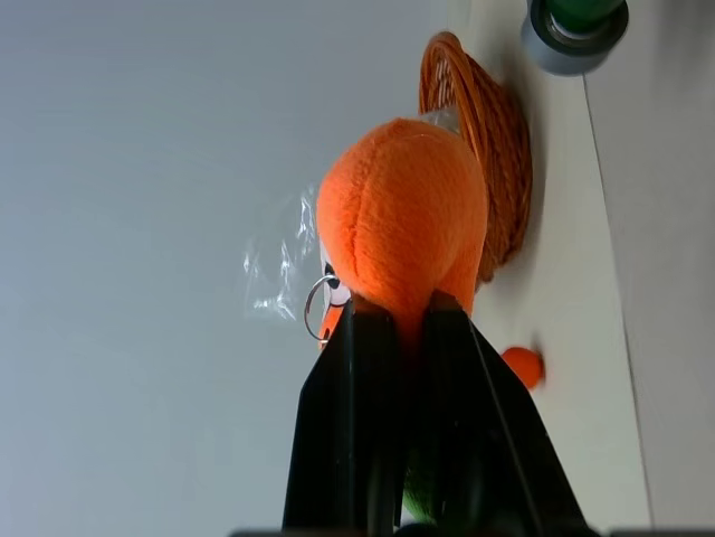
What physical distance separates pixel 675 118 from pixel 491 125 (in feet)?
0.485

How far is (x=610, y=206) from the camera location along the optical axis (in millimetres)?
255

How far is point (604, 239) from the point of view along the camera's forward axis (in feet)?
0.861

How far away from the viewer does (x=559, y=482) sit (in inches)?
2.42

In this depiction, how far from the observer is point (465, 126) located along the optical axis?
329mm

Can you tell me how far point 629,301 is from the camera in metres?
0.242

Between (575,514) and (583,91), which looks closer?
(575,514)

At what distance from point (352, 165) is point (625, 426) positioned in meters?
0.253

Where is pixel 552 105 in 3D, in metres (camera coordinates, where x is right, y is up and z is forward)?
(0.141, 0.121, 0.318)

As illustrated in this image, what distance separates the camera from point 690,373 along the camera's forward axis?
0.198m

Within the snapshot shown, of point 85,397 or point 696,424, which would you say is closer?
point 696,424

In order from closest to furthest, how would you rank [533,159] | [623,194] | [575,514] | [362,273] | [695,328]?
[575,514]
[362,273]
[695,328]
[623,194]
[533,159]

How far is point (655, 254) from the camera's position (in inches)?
8.57

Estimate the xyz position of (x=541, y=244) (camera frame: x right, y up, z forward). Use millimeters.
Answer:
(148, 22, 355)

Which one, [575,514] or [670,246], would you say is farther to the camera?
[670,246]

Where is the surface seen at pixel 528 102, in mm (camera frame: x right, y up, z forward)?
(141, 141, 361)

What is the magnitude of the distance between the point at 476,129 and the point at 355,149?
266mm

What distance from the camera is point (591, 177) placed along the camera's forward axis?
27.4cm

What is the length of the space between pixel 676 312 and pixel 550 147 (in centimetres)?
16.4

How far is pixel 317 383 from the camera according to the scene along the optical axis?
6.8cm

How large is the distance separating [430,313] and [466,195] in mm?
28

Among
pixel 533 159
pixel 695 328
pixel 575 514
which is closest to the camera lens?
pixel 575 514
